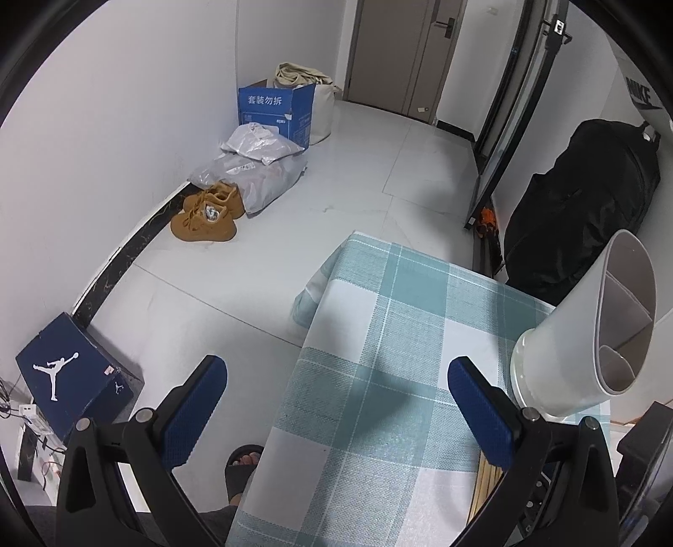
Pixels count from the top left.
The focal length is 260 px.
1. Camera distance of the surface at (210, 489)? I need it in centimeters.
41.2 centimeters
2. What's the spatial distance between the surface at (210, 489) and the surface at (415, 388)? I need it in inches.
22.3 inches
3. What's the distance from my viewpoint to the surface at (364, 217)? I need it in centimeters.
97.4 centimeters
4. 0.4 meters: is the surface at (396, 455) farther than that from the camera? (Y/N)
N
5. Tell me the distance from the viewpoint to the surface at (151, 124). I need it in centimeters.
56.2 centimeters
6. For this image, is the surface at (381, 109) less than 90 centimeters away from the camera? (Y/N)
N
